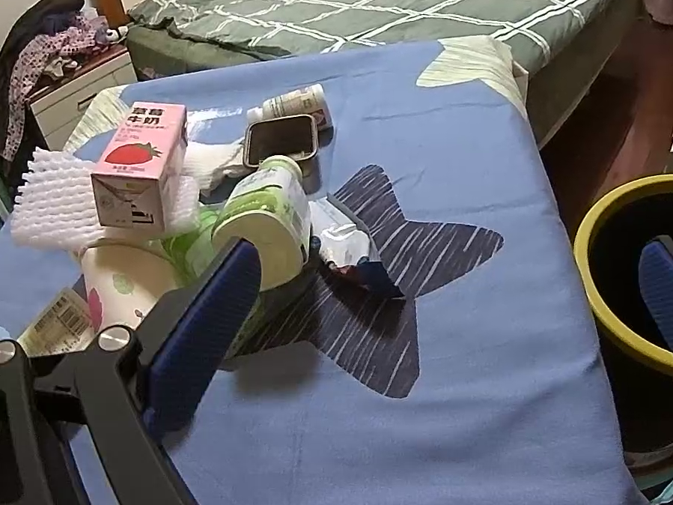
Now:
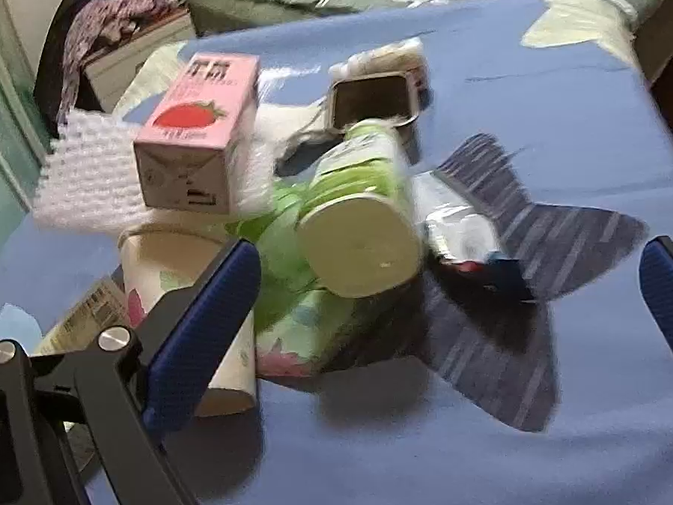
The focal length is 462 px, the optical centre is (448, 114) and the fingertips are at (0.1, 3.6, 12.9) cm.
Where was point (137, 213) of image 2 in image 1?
[93, 231]
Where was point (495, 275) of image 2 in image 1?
[367, 276]
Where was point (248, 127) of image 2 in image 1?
[178, 163]
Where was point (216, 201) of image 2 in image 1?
[154, 220]
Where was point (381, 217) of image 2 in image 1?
[272, 229]
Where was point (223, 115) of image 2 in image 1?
[158, 153]
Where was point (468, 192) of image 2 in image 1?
[355, 214]
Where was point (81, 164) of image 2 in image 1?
[48, 193]
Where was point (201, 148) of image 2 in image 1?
[141, 179]
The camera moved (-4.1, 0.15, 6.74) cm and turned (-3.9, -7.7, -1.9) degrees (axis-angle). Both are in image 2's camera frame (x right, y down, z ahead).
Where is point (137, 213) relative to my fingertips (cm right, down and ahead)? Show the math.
Same point in image 1: (93, 231)
Lens distortion: too large to triangulate
Estimated depth ≈ 20.3 cm
Right of the camera ≈ -16.7 cm
Down from the camera ≈ 5.4 cm
From the fingertips = (right, down, depth) - fingertips = (-16.7, 5.4, 20.3) - (0.1, 3.6, 12.9) = (-16.8, 1.8, 7.4) cm
Would the fingertips close on that exact spot? no
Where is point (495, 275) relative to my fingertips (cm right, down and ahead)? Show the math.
Same point in image 1: (367, 276)
Lens distortion: too large to triangulate
Estimated depth ≈ 22.2 cm
Right of the camera ≈ 2.4 cm
Down from the camera ≈ 8.1 cm
From the fingertips = (right, down, depth) - fingertips = (2.4, 8.1, 22.2) - (0.1, 3.6, 12.9) = (2.3, 4.5, 9.3) cm
Would the fingertips close on that exact spot? no
